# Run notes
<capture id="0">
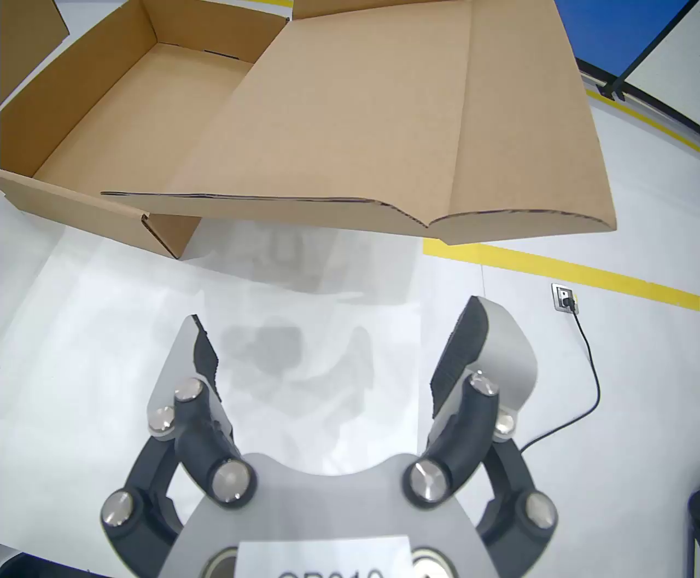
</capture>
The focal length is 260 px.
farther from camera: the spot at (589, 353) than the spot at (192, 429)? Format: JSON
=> {"estimate": true}
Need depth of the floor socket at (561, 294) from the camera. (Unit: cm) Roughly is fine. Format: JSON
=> {"estimate_cm": 53}
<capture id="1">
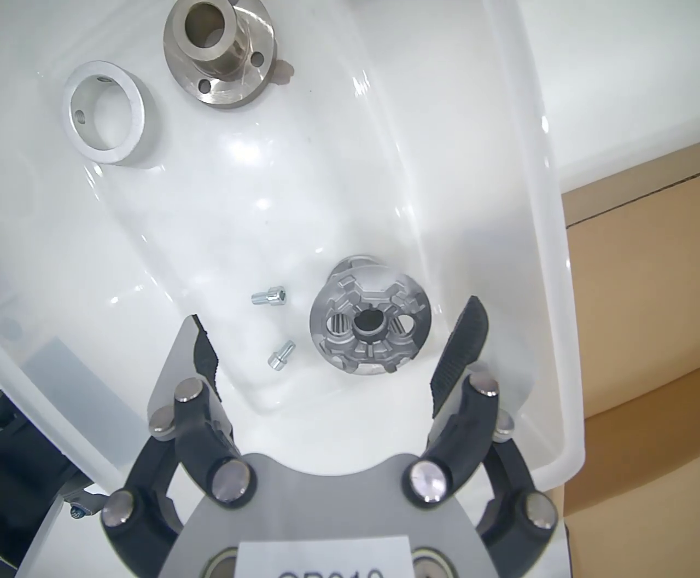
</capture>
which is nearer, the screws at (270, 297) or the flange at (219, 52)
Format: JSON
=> {"estimate": "flange"}
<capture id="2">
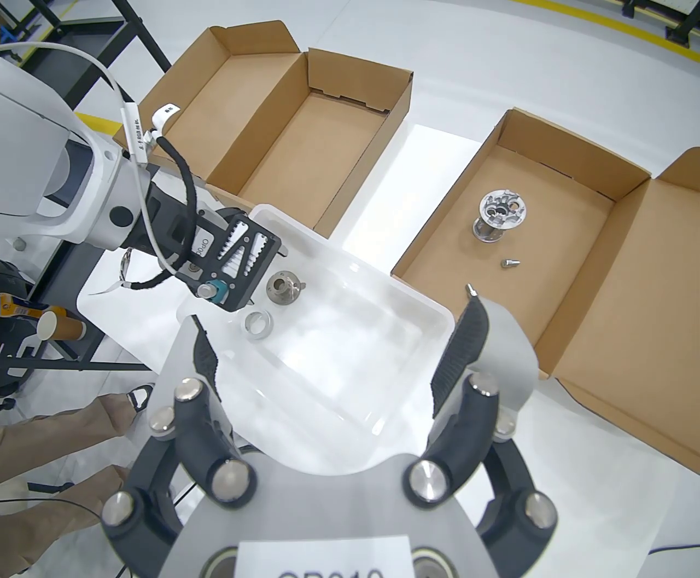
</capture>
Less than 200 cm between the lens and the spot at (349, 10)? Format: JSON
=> {"estimate": true}
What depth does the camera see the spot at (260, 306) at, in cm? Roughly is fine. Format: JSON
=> {"estimate_cm": 42}
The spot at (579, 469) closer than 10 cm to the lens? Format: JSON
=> {"estimate": false}
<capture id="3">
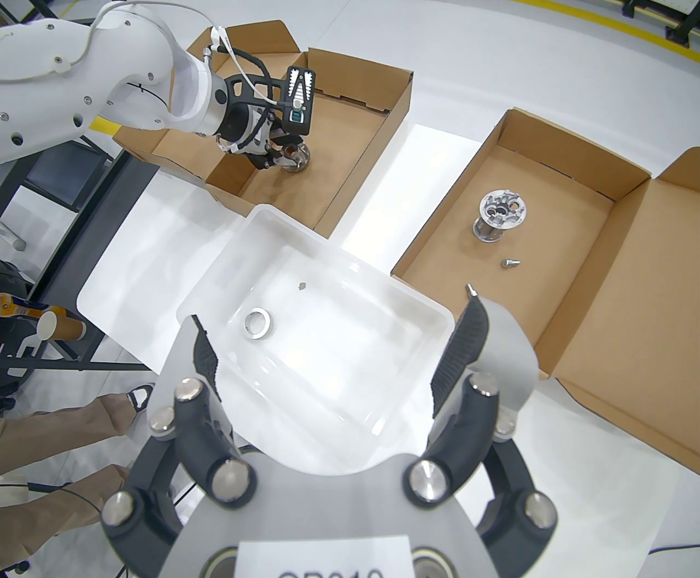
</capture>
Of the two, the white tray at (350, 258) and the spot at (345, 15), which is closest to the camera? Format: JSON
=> {"estimate": "white tray at (350, 258)"}
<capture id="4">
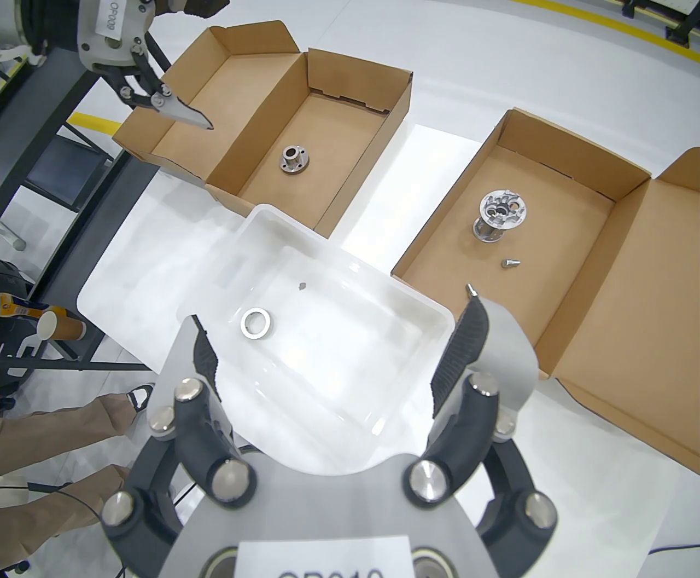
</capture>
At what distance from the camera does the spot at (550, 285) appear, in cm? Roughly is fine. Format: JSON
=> {"estimate_cm": 36}
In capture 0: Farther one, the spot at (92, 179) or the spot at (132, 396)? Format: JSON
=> {"estimate": "spot at (92, 179)"}
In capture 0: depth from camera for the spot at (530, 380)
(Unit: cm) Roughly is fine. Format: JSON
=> {"estimate_cm": 8}
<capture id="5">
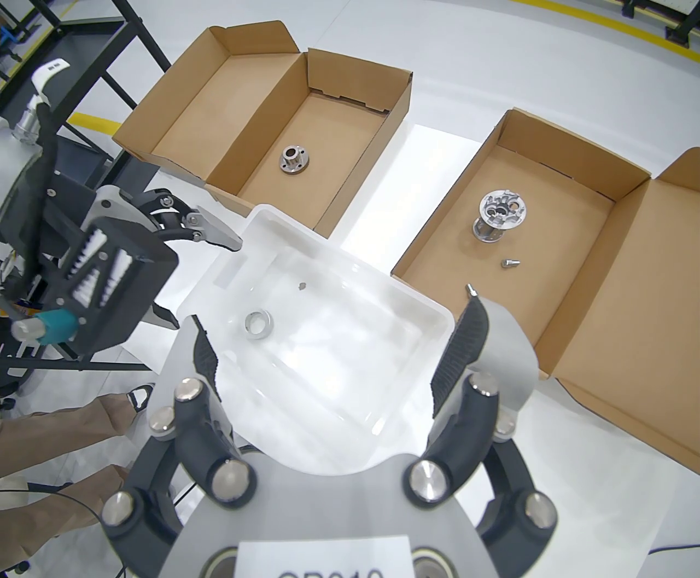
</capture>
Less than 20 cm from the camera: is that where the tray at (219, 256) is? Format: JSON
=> {"estimate": false}
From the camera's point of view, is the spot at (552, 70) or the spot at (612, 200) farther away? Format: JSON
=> {"estimate": "spot at (552, 70)"}
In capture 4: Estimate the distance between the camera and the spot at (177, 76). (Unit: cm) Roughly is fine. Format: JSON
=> {"estimate_cm": 47}
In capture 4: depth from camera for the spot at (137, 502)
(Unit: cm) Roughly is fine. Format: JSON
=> {"estimate_cm": 6}
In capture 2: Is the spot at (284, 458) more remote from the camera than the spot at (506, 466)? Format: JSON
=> {"estimate": true}
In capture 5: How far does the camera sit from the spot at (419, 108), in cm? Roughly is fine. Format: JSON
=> {"estimate_cm": 110}
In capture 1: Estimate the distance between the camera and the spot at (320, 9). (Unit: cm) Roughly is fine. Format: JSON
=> {"estimate_cm": 12}
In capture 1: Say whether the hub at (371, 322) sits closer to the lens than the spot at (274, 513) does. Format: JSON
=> {"estimate": false}
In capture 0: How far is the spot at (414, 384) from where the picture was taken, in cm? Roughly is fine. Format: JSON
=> {"estimate_cm": 25}
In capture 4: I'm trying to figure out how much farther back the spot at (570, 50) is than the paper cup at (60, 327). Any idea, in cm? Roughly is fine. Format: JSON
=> {"estimate_cm": 42}
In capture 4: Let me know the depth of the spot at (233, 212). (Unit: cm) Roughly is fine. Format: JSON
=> {"estimate_cm": 47}
